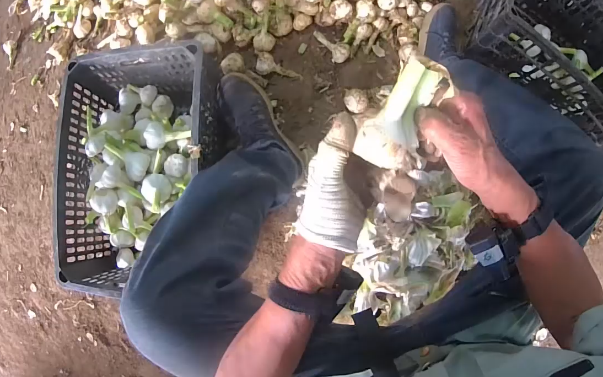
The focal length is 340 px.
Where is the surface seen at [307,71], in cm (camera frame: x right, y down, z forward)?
(1.5, -27.0, 75.1)

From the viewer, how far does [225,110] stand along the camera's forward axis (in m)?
0.673

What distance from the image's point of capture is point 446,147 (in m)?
0.282

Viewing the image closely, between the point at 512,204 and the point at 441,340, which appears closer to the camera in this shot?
the point at 512,204

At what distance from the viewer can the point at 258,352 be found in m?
0.309

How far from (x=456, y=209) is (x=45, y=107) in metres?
1.087

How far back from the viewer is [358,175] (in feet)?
1.098

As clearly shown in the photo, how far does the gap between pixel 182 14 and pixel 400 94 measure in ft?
2.092

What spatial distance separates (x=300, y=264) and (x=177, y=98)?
57.2 cm

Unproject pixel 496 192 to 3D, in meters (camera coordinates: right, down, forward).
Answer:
(0.192, 0.010, 0.296)

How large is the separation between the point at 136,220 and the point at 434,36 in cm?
73.9

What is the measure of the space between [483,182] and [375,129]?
0.407 feet

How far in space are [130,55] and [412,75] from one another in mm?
507

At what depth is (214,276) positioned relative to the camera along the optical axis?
0.371 metres

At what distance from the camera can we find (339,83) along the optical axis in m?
0.745

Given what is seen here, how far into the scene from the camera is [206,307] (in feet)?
1.098

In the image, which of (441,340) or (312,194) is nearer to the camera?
(312,194)

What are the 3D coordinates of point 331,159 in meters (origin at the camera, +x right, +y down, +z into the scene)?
(0.025, -0.024, 0.284)

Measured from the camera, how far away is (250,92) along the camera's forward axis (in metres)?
0.644

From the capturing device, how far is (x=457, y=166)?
0.291 m

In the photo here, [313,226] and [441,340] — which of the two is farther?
[441,340]
